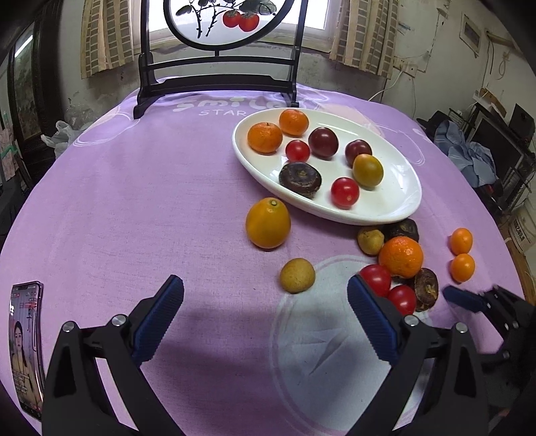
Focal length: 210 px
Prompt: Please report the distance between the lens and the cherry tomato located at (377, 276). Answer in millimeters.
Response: 142 millimeters.

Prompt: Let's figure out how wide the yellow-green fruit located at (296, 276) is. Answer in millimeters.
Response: 26 millimeters.

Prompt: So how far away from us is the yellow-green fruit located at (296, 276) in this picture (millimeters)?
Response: 140 millimeters.

